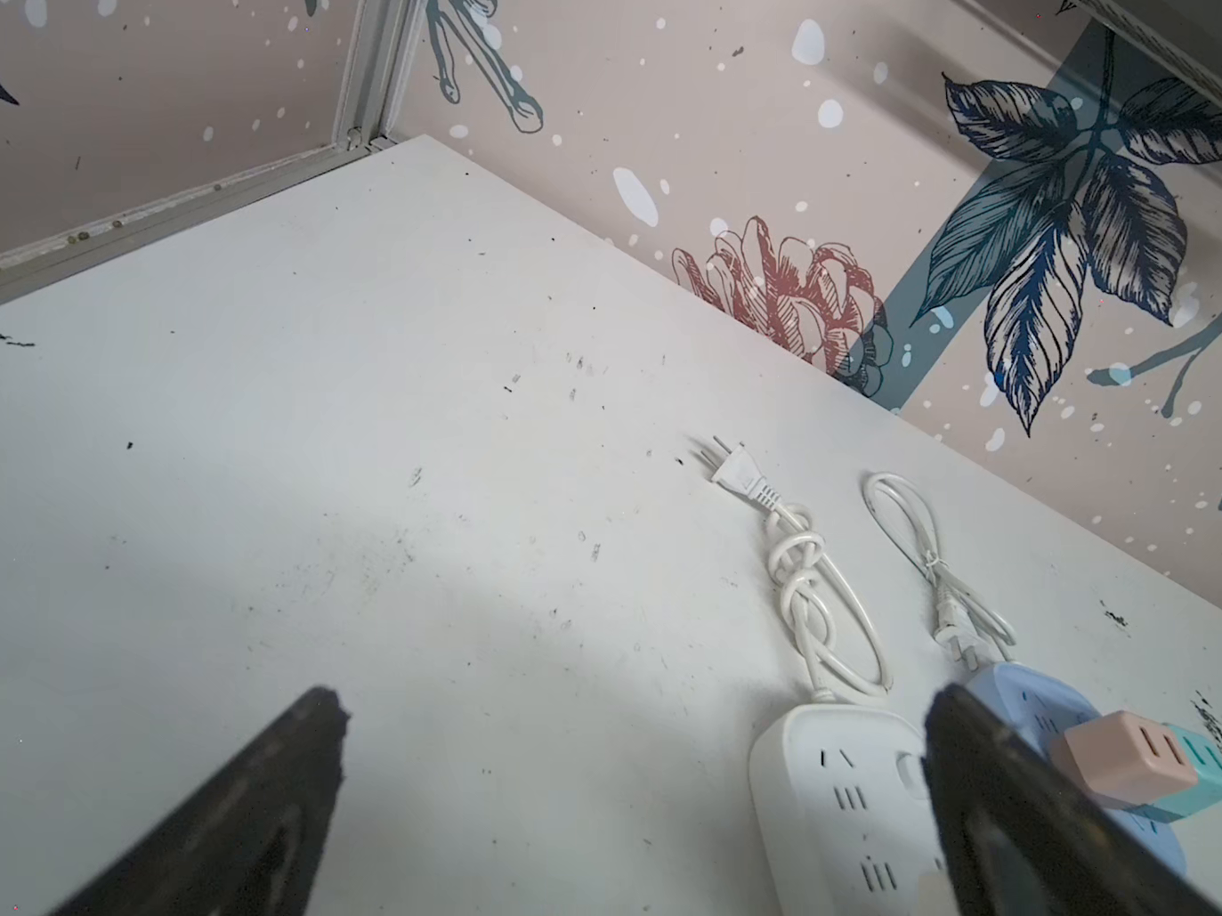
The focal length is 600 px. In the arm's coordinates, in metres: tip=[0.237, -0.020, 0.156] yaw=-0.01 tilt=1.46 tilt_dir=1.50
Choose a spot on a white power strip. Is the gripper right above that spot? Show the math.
White power strip: pixel (844, 795)
Going straight down, the gripper lands: below the image
Gap right in the image ~ 0.164 m
Gap up in the image ~ 0.063 m
Image right, in the arm's axes = (cos(yaw), sin(yaw)) = (cos(-0.01), sin(-0.01)) = (1.000, -0.010)
Image up, in the arm's axes = (-sin(yaw), cos(yaw)) = (0.010, 1.000)
Move = gap right * image right + gap up * image up = 0.164 * (1.000, -0.010) + 0.063 * (0.010, 1.000) = (0.165, 0.061) m
Target = tip + move = (0.237, -0.020) + (0.165, 0.061) = (0.402, 0.041) m
Distance to move = sqrt(0.165**2 + 0.061**2) = 0.176 m
Lined up (within 0.02 m)? 0.176 >= 0.02, so no
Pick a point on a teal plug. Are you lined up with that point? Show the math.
Teal plug: pixel (1209, 774)
Going straight down, the gripper lands: below the image
Gap right in the image ~ 0.369 m
Gap up in the image ~ 0.090 m
Image right, in the arm's axes = (cos(yaw), sin(yaw)) = (cos(-0.01), sin(-0.01)) = (1.000, -0.010)
Image up, in the arm's axes = (-sin(yaw), cos(yaw)) = (0.010, 1.000)
Move = gap right * image right + gap up * image up = 0.369 * (1.000, -0.010) + 0.090 * (0.010, 1.000) = (0.370, 0.086) m
Target = tip + move = (0.237, -0.020) + (0.370, 0.086) = (0.607, 0.066) m
Distance to move = sqrt(0.370**2 + 0.086**2) = 0.380 m
Lined up (within 0.02 m)? 0.380 >= 0.02, so no
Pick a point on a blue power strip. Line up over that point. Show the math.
Blue power strip: pixel (1019, 697)
Going straight down, the gripper lands: below the image
Gap right in the image ~ 0.321 m
Gap up in the image ~ 0.137 m
Image right, in the arm's axes = (cos(yaw), sin(yaw)) = (cos(-0.01), sin(-0.01)) = (1.000, -0.010)
Image up, in the arm's axes = (-sin(yaw), cos(yaw)) = (0.010, 1.000)
Move = gap right * image right + gap up * image up = 0.321 * (1.000, -0.010) + 0.137 * (0.010, 1.000) = (0.322, 0.134) m
Target = tip + move = (0.237, -0.020) + (0.322, 0.134) = (0.559, 0.114) m
Distance to move = sqrt(0.322**2 + 0.134**2) = 0.349 m
Lined up to begin with (within 0.02 m)? 0.349 >= 0.02, so no
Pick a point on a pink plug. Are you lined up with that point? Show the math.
Pink plug: pixel (1124, 761)
Going straight down, the gripper lands: below the image
Gap right in the image ~ 0.314 m
Gap up in the image ~ 0.088 m
Image right, in the arm's axes = (cos(yaw), sin(yaw)) = (cos(-0.01), sin(-0.01)) = (1.000, -0.010)
Image up, in the arm's axes = (-sin(yaw), cos(yaw)) = (0.010, 1.000)
Move = gap right * image right + gap up * image up = 0.314 * (1.000, -0.010) + 0.088 * (0.010, 1.000) = (0.315, 0.085) m
Target = tip + move = (0.237, -0.020) + (0.315, 0.085) = (0.552, 0.065) m
Distance to move = sqrt(0.315**2 + 0.085**2) = 0.326 m
Lined up (within 0.02 m)? 0.326 >= 0.02, so no
